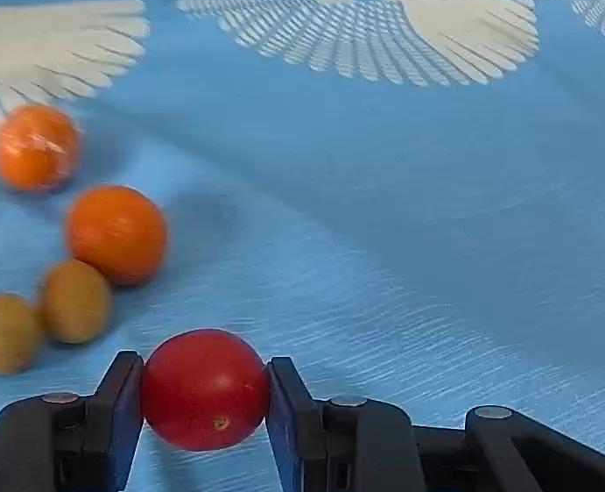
Tell me the distance from the viewpoint to the red tomato at pixel (205, 388). Give it in m. Just the number.

0.122

The blue tablecloth at pixel (476, 261) and the spot at pixel (315, 98): distance? Give it in m. Just the number.

0.133

How far is it from the spot at pixel (604, 474) over to the red tomato at pixel (205, 388)? Give it in m. Just the number.

0.074

